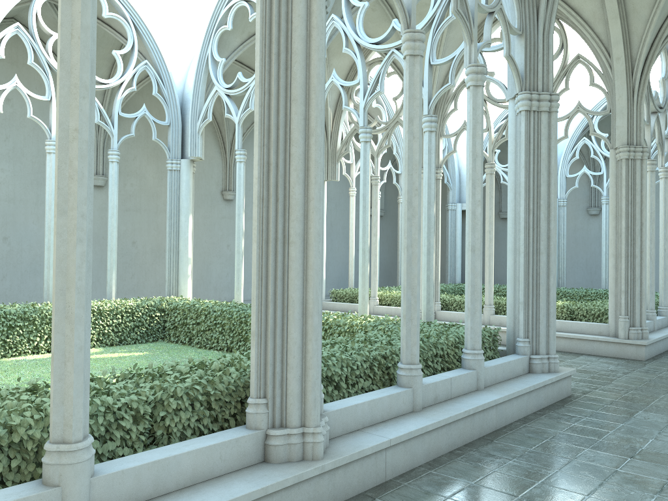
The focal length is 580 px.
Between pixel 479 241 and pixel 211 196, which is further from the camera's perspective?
pixel 211 196

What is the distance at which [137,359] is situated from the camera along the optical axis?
983 centimetres

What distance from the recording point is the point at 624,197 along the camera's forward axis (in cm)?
1110

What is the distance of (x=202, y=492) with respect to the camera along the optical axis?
11.8 ft

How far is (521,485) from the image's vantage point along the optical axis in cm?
470

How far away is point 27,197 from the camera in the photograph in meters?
14.9

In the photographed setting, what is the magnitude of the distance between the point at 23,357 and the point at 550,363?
839 cm

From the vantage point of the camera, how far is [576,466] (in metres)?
5.14

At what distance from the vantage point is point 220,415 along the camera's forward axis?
172 inches

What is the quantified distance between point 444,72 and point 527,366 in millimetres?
8613

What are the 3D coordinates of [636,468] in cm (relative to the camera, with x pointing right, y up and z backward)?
(268, -193, -513)

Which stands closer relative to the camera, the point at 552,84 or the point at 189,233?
the point at 552,84

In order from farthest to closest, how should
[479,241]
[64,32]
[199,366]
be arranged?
[479,241] → [199,366] → [64,32]

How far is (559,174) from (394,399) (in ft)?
57.2

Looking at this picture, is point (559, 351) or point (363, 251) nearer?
point (363, 251)

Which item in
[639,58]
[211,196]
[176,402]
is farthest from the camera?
[211,196]

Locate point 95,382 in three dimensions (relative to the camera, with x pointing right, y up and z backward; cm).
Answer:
(-170, -94, -413)

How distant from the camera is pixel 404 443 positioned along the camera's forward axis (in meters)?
4.94

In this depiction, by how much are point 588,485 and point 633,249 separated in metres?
7.65

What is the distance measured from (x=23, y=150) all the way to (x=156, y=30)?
4593 millimetres

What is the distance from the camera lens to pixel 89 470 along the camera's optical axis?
318 cm

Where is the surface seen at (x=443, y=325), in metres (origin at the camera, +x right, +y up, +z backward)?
(1.55, -1.07, -8.21)

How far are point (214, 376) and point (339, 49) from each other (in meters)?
12.6
